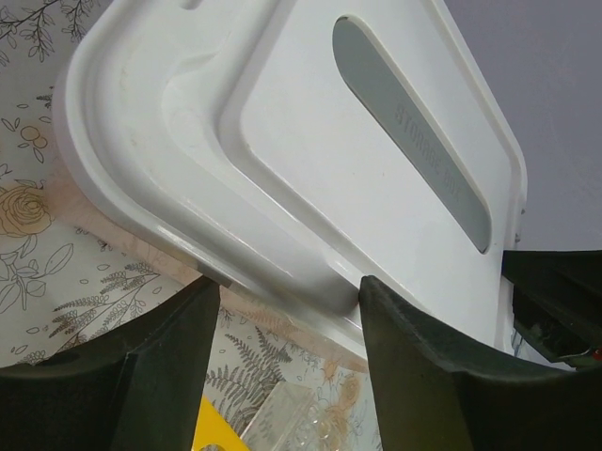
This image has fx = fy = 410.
### For someone standing in front of the camera and facing it, is the floral-print table cover at 15,286 to their right or left?
right

### Should a person facing the camera turn right to look at the floral-print table cover at 15,286?
yes

